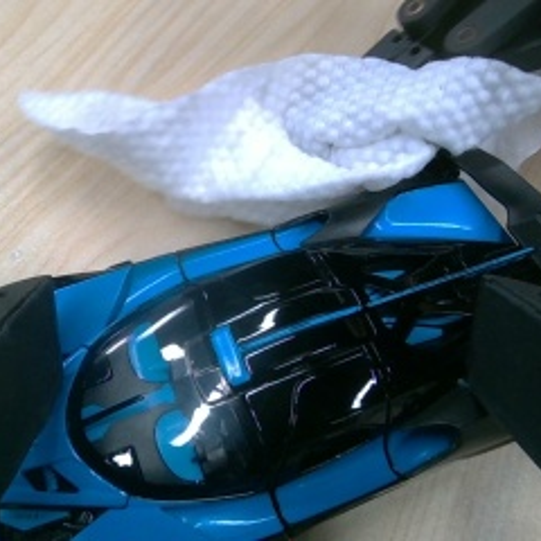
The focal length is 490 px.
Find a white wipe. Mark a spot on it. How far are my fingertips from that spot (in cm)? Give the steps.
Where the fingertips would meet: at (258, 303), depth ≈ 11.4 cm
White wipe: at (309, 129), depth ≈ 12.5 cm
Ahead = object depth − fingertip depth = 12.5 − 11.4 = 1.1 cm
Right of the fingertips ≈ 1.4 cm
Down from the fingertips ≈ -4.3 cm
Straight-line distance = √(ahead² + right² + down²) = √(1.1² + 1.4² + (-4.3)²) = 4.7 cm
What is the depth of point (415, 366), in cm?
9.0
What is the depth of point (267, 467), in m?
0.086
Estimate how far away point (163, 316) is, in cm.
9.1
